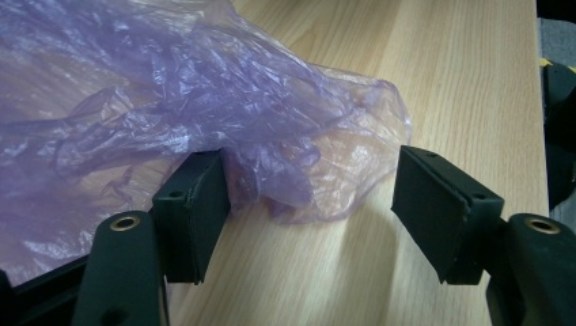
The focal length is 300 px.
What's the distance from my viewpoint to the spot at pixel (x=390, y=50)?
15.3 centimetres
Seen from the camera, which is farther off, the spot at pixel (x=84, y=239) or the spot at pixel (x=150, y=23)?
The spot at pixel (x=150, y=23)
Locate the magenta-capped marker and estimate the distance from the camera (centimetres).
No magenta-capped marker visible
